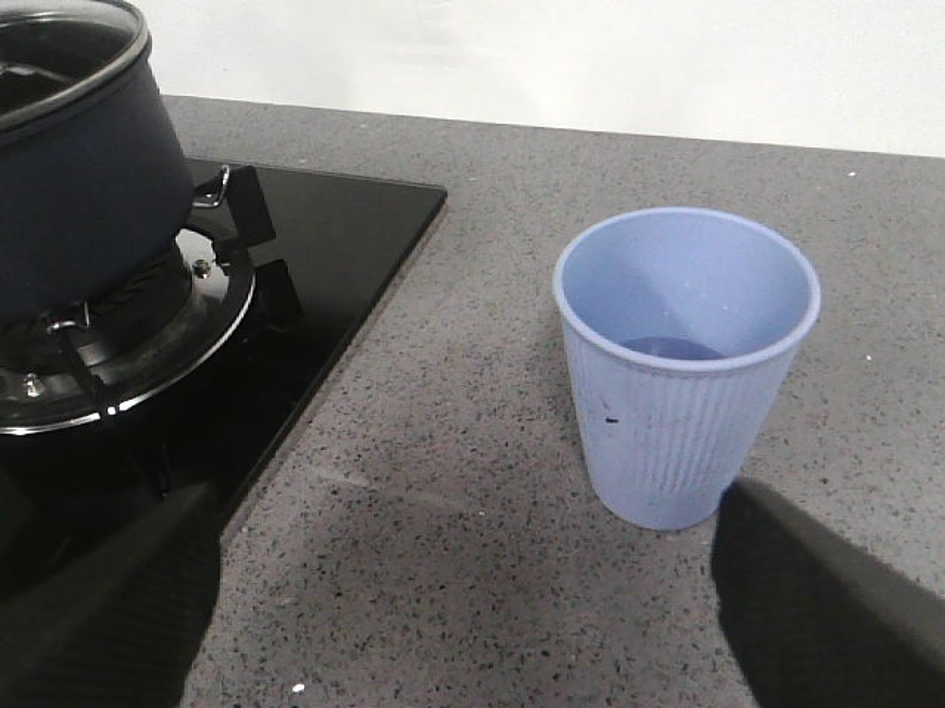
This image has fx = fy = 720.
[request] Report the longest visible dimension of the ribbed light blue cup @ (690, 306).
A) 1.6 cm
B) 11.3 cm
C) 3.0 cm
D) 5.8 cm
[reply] B)
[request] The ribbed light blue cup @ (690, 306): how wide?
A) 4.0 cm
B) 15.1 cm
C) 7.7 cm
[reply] C)
